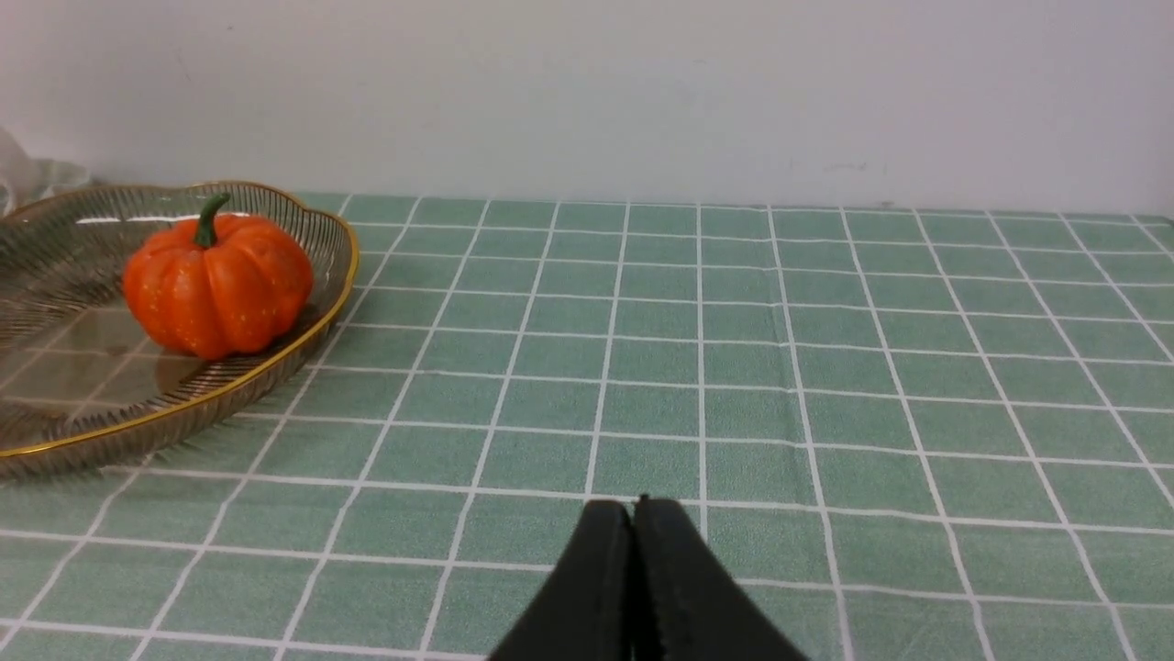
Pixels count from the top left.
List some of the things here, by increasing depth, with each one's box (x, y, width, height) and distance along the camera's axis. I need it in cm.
orange pumpkin: [123, 193, 191, 168], 38.9 cm
gold wire basket: [0, 182, 360, 297], 40.0 cm

